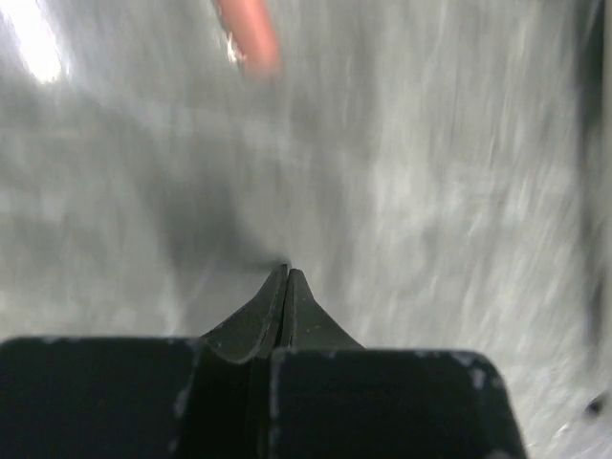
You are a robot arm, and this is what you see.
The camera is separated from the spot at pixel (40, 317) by 13.4 cm.
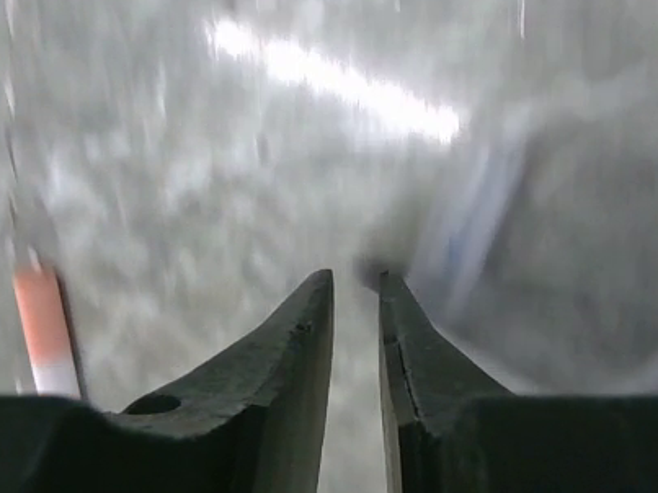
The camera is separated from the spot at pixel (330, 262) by 16.1 cm.
